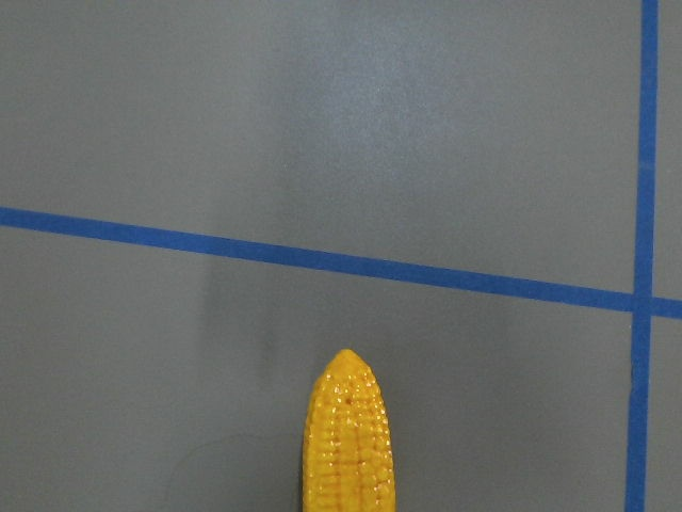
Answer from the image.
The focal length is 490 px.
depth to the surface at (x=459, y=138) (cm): 27.4
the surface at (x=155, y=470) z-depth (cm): 24.2
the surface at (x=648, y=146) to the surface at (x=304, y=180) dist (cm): 19.4
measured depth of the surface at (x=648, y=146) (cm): 27.6
